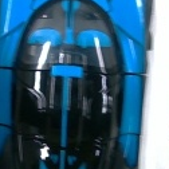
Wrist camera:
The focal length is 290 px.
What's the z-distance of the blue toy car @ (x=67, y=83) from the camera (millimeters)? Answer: Estimated at 91 millimeters.
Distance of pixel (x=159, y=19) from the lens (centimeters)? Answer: Its depth is about 14.8 centimeters.
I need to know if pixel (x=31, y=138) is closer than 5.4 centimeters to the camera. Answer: no
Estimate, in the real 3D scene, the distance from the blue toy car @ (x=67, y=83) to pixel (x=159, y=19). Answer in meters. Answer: About 0.078 meters, straight-line.
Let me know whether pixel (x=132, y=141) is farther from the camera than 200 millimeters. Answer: no
